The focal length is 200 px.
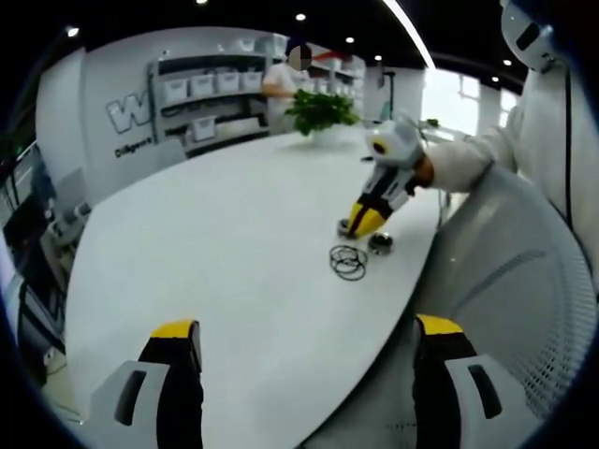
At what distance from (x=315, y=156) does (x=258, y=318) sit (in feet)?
2.325

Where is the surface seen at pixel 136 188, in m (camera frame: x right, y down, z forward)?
(-0.769, -0.189, 0.657)

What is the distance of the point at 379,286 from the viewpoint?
0.248 meters

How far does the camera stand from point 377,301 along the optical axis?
0.228 m

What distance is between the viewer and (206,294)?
23.9 cm

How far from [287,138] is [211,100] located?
6.011ft

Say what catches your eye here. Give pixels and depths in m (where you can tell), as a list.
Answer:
- grey mesh chair (524, 282)
- metal wheel (381, 244): 0.291 m
- plant (323, 108): 0.767 m

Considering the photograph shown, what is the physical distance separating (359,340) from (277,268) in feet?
0.492

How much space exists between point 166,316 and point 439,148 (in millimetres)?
499

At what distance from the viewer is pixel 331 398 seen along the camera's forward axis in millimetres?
135

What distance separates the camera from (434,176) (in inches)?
10.82

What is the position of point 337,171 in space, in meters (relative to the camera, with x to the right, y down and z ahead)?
(0.108, -0.189, 0.622)

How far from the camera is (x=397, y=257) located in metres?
0.292

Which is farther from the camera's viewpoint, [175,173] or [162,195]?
[175,173]

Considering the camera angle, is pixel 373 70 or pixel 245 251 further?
pixel 373 70

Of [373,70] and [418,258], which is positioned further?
[373,70]

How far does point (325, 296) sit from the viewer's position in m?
0.240

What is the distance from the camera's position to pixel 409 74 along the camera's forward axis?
11.173ft
